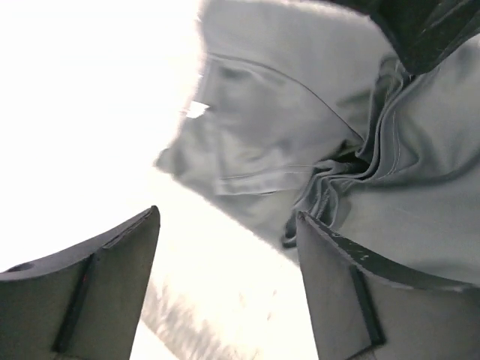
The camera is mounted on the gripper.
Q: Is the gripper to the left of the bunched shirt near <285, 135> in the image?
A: Yes
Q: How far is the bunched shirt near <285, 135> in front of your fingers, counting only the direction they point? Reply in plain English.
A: Along the gripper's pointing direction, the bunched shirt near <285, 135> lies ahead of the fingertips by 13.3 centimeters.
